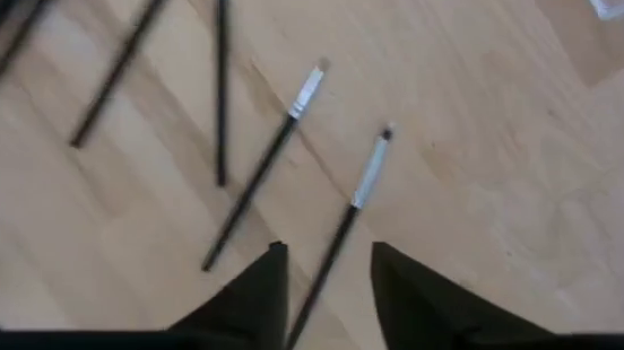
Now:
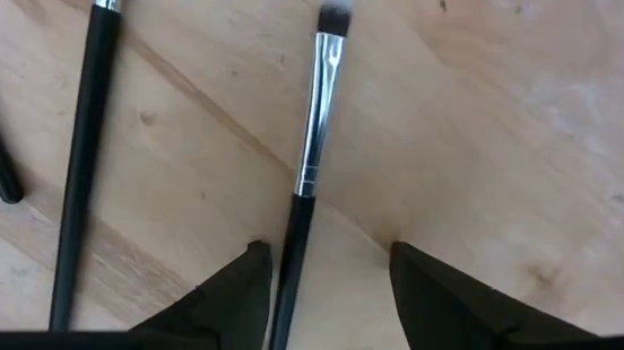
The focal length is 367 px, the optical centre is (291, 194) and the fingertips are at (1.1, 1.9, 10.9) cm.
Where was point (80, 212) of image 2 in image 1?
[247, 198]
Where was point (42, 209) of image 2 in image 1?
[229, 194]
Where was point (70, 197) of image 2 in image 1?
[245, 190]
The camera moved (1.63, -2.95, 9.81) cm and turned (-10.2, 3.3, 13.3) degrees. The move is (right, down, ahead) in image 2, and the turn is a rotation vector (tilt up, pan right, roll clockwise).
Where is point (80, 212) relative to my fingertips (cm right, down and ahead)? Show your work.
Same point in image 1: (247, 198)
Lens distortion: small
Corrected for the turn = (247, 198) rotated by (10.2, -3.3, -13.3) degrees = (219, 145)
Disparity in x = 219 - 80 = 139 px
Pixels from centre = 219 - 291 = -72 px
Depth = (focal length · move right - pixels from centre · move ahead) / disparity = (367 · 1.63 - (-72) · 9.81) / 139 = (598.21 - (-706.32)) / 139 = 1304.53 / 139 = 9.4 cm
Right of the camera = (x - centre x) · depth / focal length = (80 - 291) · 9.4 / 367 = -5.4 cm
Down from the camera = (y - centre y) · depth / focal length = (212 - 194) · 9.4 / 367 = 0.5 cm
Offset = (right, down, depth) - fingertips = (-5.4, 0.5, 9.4) - (1.1, 1.9, 10.9) = (-6.5, -1.4, -1.5) cm
Between the fingers? no
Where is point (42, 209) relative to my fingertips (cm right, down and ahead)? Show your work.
Same point in image 1: (229, 194)
Lens distortion: small
Corrected for the turn = (229, 194) rotated by (10.2, -3.3, -13.3) degrees = (200, 145)
Disparity in x = 200 - 42 = 158 px
Pixels from centre = 200 - 291 = -91 px
Depth = (focal length · move right - pixels from centre · move ahead) / disparity = (367 · 1.63 - (-91) · 9.81) / 158 = (598.21 - (-892.71)) / 158 = 1490.92 / 158 = 9.4 cm
Right of the camera = (x - centre x) · depth / focal length = (42 - 291) · 9.4 / 367 = -6.4 cm
Down from the camera = (y - centre y) · depth / focal length = (209 - 194) · 9.4 / 367 = 0.4 cm
Offset = (right, down, depth) - fingertips = (-6.4, 0.4, 9.4) - (1.1, 1.9, 10.9) = (-7.5, -1.5, -1.5) cm
Between the fingers? no
